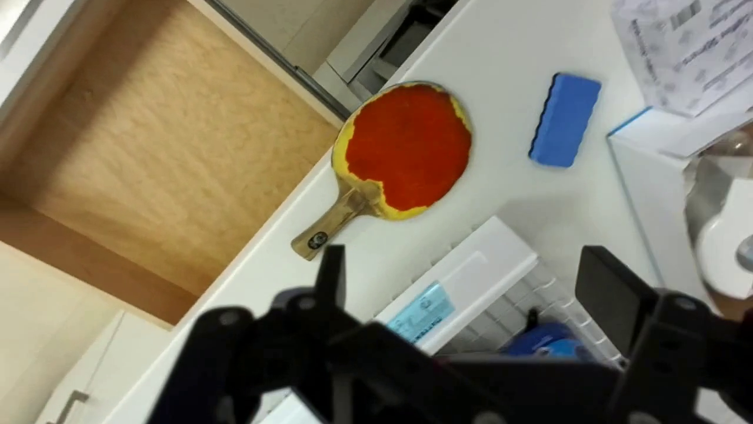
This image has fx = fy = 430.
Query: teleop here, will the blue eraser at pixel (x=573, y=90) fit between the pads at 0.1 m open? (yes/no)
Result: Yes
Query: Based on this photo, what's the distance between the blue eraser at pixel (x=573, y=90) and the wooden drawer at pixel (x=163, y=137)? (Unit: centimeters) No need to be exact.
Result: 54 cm
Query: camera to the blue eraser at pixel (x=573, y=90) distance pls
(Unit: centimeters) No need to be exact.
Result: 52 cm
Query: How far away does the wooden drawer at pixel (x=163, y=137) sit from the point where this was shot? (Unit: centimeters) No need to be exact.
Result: 60 cm
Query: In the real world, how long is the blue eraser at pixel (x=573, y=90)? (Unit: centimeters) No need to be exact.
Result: 11 cm
